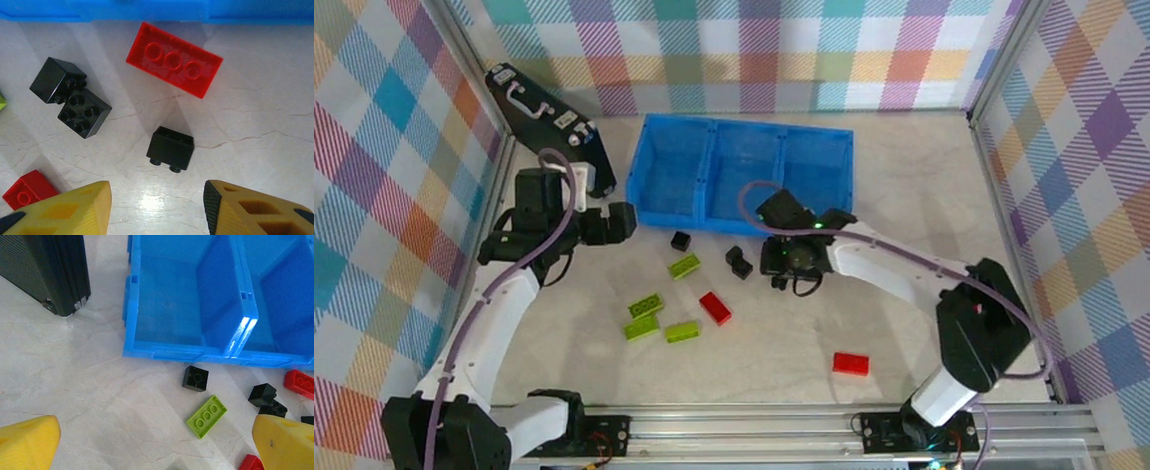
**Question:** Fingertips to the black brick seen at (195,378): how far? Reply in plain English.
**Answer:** The gap from the gripper tips to the black brick seen at (195,378) is around 8.3 inches.

